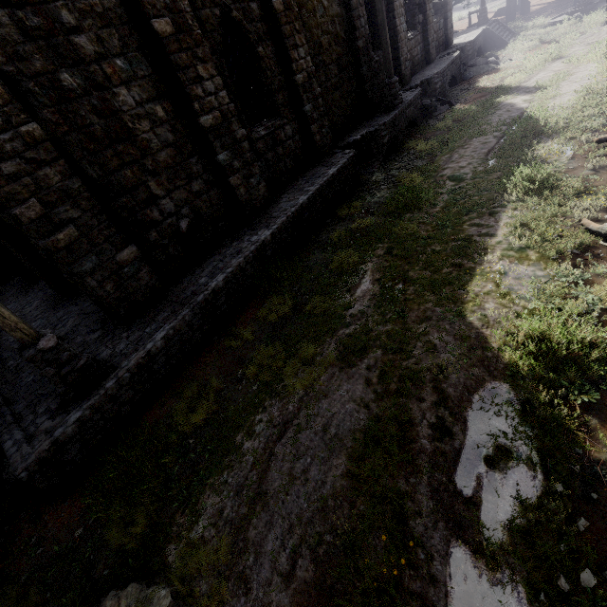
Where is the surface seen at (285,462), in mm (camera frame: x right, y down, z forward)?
(-260, 2237, 4273)

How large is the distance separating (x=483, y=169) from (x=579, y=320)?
698 centimetres

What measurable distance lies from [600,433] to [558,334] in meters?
1.39

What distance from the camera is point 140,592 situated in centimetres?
356

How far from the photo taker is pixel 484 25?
25.5m

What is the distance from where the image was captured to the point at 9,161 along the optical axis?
17.8 ft

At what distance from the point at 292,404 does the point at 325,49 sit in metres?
14.0

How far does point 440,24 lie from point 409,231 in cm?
2371

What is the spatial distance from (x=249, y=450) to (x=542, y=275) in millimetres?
5808

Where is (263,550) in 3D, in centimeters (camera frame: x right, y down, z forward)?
(-47, 290, 357)

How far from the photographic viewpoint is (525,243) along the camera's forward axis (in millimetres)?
6105

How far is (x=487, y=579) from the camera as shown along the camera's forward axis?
9.18ft

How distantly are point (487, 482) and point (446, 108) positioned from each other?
18916 mm

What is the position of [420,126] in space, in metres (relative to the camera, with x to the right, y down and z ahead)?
(5.66, -8.55, 14.67)

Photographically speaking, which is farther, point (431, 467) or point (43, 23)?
point (43, 23)

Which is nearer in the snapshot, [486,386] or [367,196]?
[486,386]

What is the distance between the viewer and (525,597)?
8.77ft

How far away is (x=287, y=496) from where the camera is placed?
3.93 meters

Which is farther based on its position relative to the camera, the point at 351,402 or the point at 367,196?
the point at 367,196

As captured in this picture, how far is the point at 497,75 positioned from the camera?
18156 millimetres

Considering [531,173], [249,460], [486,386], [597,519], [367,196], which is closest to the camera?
[597,519]

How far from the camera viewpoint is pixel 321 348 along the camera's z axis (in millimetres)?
5660

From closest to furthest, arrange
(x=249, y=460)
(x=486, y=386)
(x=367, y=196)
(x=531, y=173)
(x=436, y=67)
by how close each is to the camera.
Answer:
(x=486, y=386), (x=249, y=460), (x=531, y=173), (x=367, y=196), (x=436, y=67)
